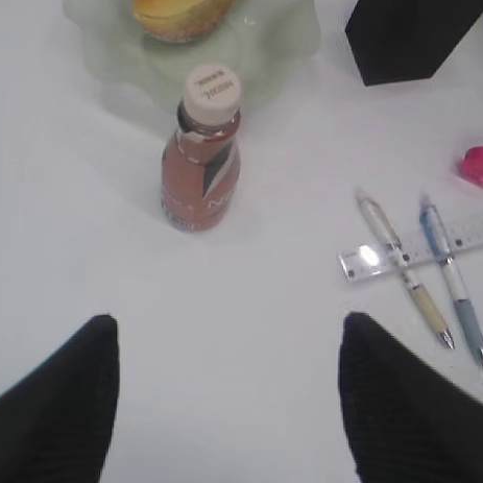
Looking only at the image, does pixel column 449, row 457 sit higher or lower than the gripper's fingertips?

lower

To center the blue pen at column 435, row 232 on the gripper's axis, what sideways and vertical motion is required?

right by 17.7 cm, then down by 9.6 cm

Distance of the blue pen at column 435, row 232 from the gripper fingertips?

36.1 cm

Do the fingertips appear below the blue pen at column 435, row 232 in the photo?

yes

